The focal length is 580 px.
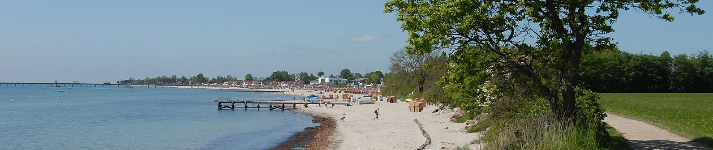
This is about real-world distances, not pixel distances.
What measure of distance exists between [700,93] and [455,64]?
4160cm

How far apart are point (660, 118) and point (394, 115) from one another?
18138 mm

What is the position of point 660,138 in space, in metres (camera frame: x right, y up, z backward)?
(8.03, -1.68, -15.45)

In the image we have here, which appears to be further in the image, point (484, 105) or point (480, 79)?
point (484, 105)

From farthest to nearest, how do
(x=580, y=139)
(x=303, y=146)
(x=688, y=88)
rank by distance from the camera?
(x=688, y=88)
(x=303, y=146)
(x=580, y=139)

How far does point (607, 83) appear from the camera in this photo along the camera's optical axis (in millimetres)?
56648

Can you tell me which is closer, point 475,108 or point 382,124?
point 475,108

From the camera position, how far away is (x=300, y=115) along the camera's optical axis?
47.3m

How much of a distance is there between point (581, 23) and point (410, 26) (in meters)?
3.69

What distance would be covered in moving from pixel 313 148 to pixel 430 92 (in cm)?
2377

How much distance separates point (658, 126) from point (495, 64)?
9.01 metres

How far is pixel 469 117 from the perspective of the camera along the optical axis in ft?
83.3

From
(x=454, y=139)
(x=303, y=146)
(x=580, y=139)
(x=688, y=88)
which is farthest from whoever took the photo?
(x=688, y=88)

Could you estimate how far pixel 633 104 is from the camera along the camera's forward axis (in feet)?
93.8

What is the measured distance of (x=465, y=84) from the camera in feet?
42.8

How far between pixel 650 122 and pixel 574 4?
10.5 m

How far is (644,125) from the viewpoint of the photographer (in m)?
19.4

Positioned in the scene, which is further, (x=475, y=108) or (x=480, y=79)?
(x=475, y=108)

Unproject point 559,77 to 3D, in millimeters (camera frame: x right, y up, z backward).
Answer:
(4482, -59, -12854)

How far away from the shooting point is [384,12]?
555 inches

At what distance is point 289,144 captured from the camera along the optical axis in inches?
971

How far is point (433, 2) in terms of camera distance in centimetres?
1311

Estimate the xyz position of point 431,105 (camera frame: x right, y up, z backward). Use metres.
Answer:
(5.69, -2.36, -44.24)
